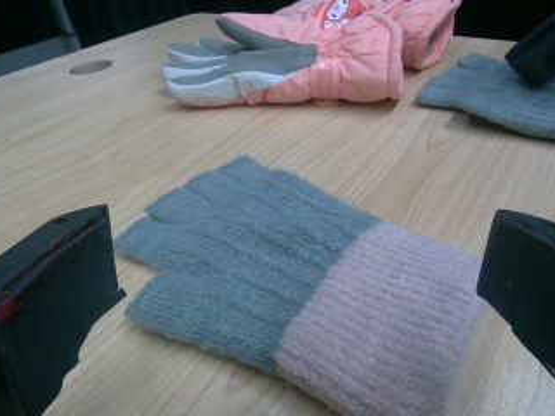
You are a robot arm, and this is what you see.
**Question:** Need depth of the surface at [9, 283] from the camera. [centimetres]
**Answer:** 5.8

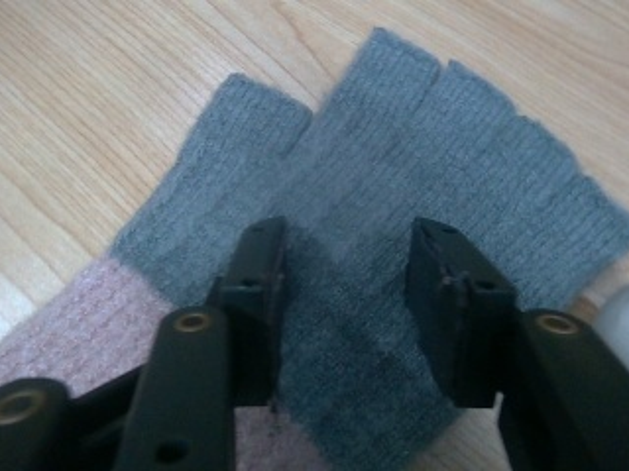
**Question:** Need depth of the surface at [297, 234] from the camera. [centimetres]
**Answer:** 10.0

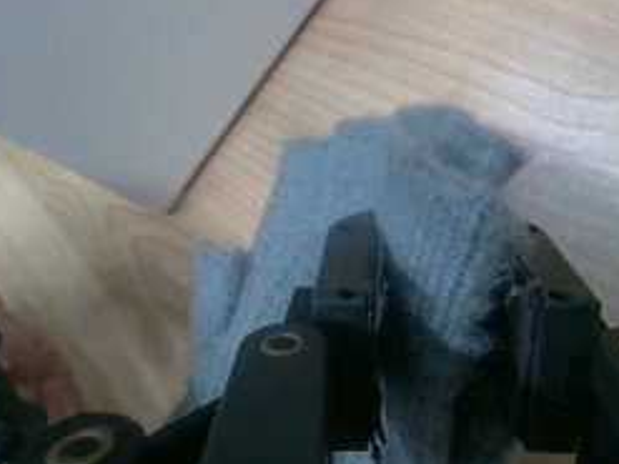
**Question:** Need depth of the surface at [221, 114] from the camera. [centimetres]
**Answer:** 22.5

